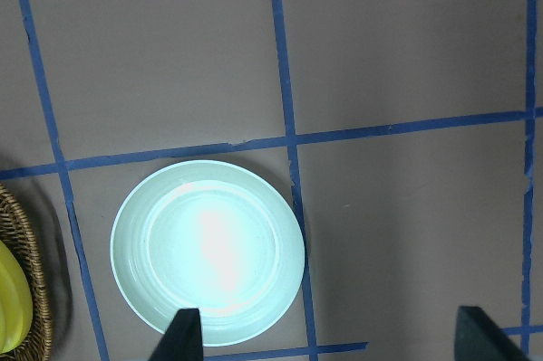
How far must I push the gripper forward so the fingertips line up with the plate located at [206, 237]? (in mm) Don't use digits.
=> two hundred eighty-one millimetres
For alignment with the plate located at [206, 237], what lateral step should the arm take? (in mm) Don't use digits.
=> left by one hundred fourteen millimetres
